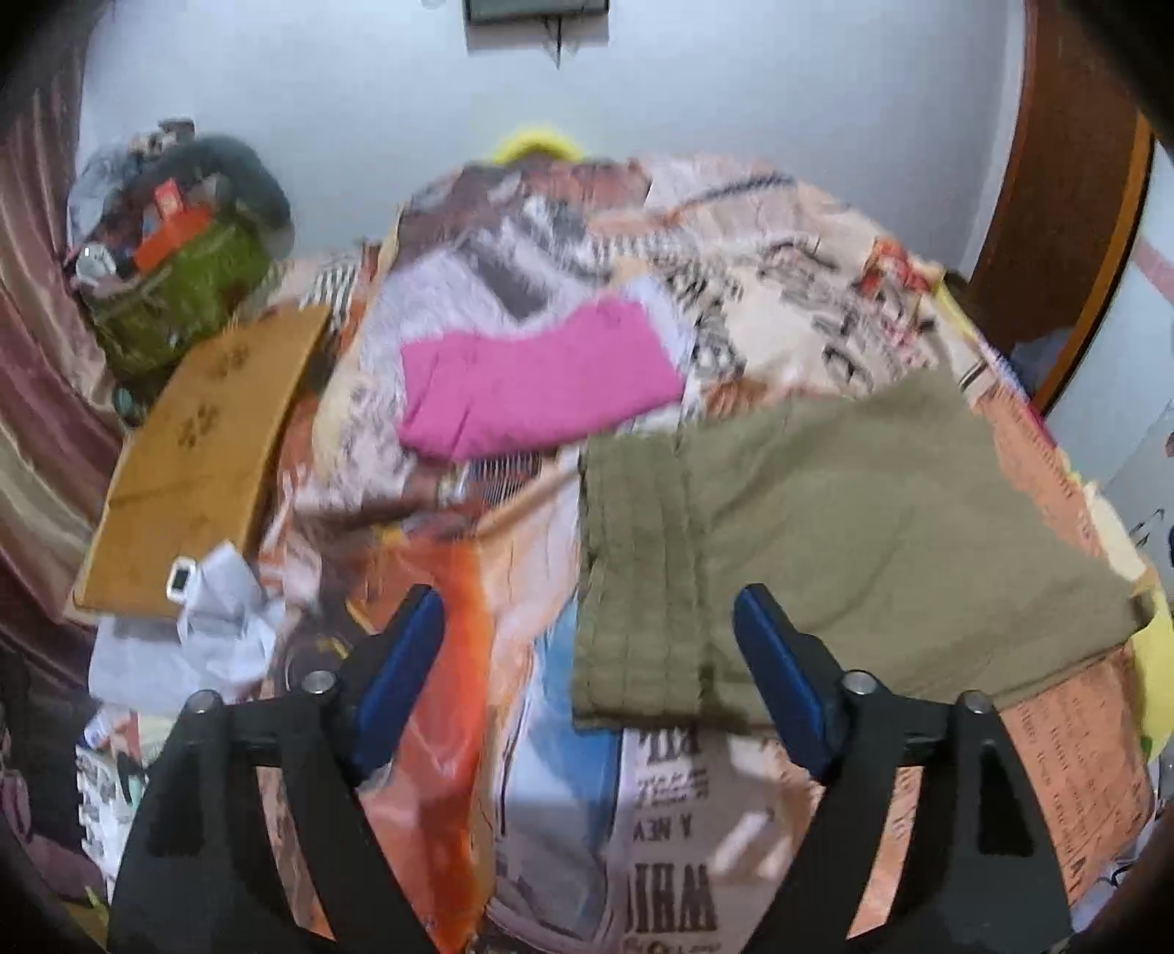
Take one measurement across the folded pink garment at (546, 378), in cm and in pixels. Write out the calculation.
Real size ≈ 24.1 cm
Edge pixels: (403, 414), (666, 349)
Size in pixels = √((666 − 403)² + (414 − 349)²) = 271 px
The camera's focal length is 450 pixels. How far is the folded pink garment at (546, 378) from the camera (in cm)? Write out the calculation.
Depth = focal length × real size ÷ size in pixels = 450 × 24.1 ÷ 271 = 40.0 cm
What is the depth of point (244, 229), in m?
1.003
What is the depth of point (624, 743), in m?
0.169
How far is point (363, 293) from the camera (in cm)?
70.7
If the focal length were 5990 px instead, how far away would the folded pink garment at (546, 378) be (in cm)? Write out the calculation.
Depth = focal length × real size ÷ size in pixels = 5990 × 24.1 ÷ 271 = 532.7 cm
